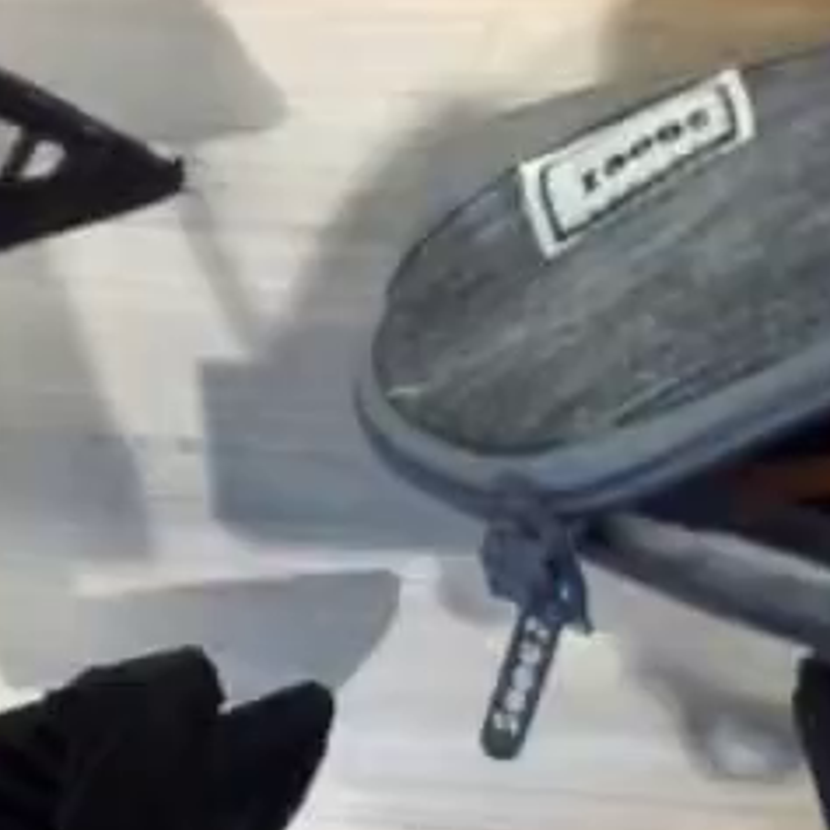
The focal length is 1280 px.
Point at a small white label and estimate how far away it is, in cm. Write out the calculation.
Location: (688, 127)
Edges: (529, 215), (748, 105)
Apparent size = sqrt((748 - 529)**2 + (215 - 105)**2) = 245 px
Physical size ~ 3.7 cm
Distance = focal length * physical size / apparent size = 1280 * 3.7 / 245 = 19.3 cm
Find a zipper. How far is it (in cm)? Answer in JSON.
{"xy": [534, 569], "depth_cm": 18.7}
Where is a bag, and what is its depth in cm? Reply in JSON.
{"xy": [730, 260], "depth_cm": 16.6}
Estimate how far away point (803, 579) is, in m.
0.201
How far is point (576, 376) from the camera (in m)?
0.175
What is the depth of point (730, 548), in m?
0.189
